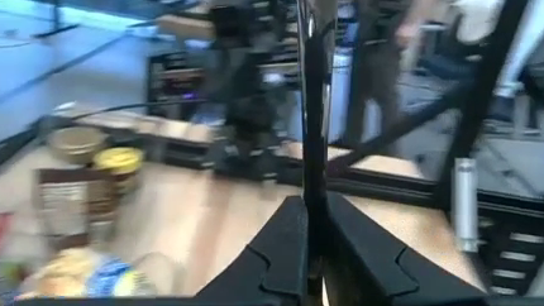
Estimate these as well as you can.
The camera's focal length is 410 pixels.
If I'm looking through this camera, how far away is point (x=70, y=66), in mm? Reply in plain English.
Point (x=70, y=66) is at a depth of 3815 mm.

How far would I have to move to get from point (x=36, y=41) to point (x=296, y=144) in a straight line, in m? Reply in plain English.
The vector from point (x=36, y=41) to point (x=296, y=144) has a length of 4.402 m.

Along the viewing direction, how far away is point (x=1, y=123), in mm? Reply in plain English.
In camera coordinates, point (x=1, y=123) has a depth of 2652 mm.

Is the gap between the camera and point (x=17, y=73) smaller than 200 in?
Yep.

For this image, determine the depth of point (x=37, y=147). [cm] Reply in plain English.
Point (x=37, y=147) sits 71.1 cm from the camera.

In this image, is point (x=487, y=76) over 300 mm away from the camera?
Yep.

